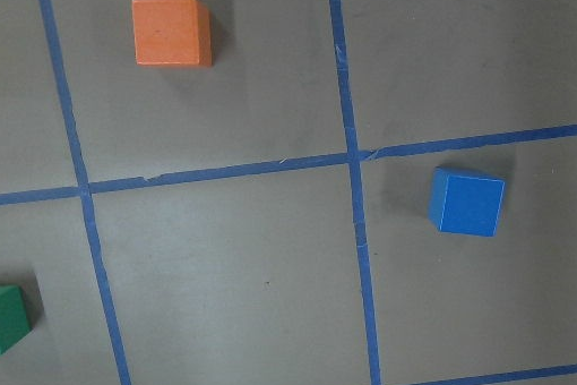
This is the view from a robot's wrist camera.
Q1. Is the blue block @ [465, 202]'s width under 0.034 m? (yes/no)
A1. No

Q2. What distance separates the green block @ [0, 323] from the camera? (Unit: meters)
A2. 0.464 m

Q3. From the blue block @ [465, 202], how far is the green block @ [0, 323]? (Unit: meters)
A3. 0.420 m

